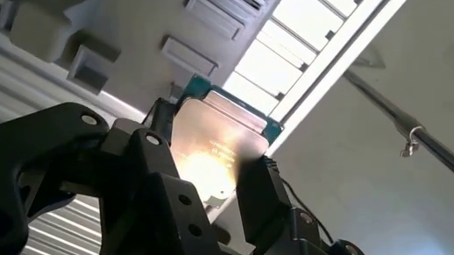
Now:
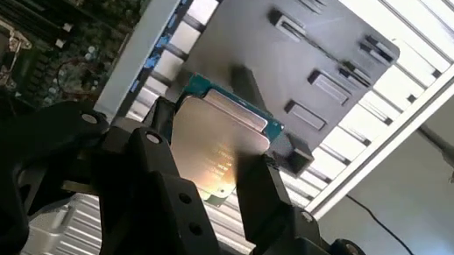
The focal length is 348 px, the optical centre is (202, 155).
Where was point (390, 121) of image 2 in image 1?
[306, 67]
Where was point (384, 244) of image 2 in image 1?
[365, 240]
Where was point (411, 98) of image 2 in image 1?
[329, 35]
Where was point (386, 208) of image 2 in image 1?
[366, 201]
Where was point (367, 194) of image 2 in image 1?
[345, 186]
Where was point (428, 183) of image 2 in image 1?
[409, 174]
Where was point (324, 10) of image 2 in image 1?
out of view
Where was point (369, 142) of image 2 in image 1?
[282, 96]
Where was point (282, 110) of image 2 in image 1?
[158, 50]
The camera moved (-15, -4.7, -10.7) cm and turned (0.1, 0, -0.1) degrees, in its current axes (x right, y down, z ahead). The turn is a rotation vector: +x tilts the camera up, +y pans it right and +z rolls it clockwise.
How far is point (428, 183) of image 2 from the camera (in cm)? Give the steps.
In image 1: (409, 174)
Lens distortion: small
Without the rotation = (409, 174) rotated by (-0.1, 0, 0.1) degrees = (409, 175)
Disparity in x = 409 - 428 = -19 px
Pixels from centre = 409 - 202 = 207 px
Depth = (focal length * move right - pixels from centre * move ahead) / disparity = (348 * (-15) - 207 * (-10.7)) / (-19) = (-5220 - (-2214.9)) / (-19) = -3005.1 / (-19) = 158.2 cm
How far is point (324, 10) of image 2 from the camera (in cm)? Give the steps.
In image 1: out of view, so can't triangulate
Depth by eye: about 38.5 cm
